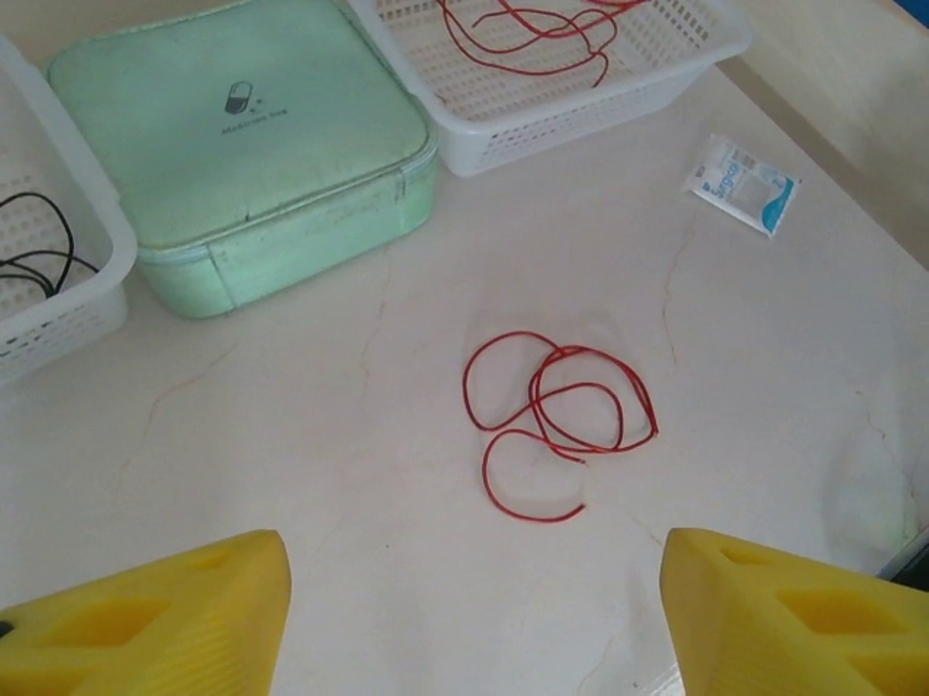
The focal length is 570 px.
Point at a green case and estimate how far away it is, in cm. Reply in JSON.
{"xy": [266, 152], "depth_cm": 42.5}
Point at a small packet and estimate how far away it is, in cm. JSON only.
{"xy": [741, 184], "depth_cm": 59.0}
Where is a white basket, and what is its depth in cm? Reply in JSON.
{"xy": [47, 158], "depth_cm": 43.9}
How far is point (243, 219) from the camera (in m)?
0.40
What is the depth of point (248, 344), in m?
0.46
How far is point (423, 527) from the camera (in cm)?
41.6
